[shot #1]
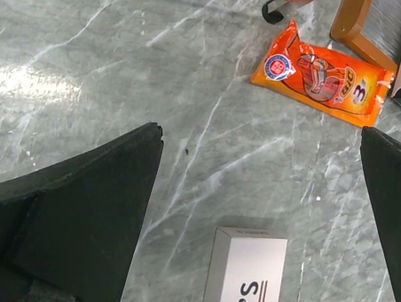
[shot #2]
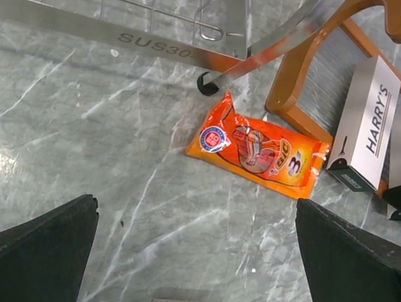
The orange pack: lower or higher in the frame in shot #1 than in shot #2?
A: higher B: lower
A: higher
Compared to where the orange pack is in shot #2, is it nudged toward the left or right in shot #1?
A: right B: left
A: right
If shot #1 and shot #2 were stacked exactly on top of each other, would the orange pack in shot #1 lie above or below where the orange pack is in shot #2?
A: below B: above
B: above
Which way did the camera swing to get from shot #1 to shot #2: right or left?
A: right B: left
A: right
